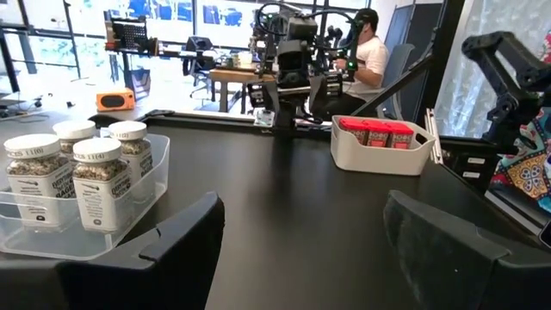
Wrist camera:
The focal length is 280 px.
[request] Please state where the red lid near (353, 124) is relative to the camera as three numbers (x, y, z) in m, using axes x right, y down, z forward.
[reply] (0.144, -0.064, 0.532)
[request] What is the position of the white-lidded jar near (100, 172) expressed in the camera frame? Axes: x right, y down, z forward. Answer in m.
[reply] (-0.181, 0.015, 0.282)
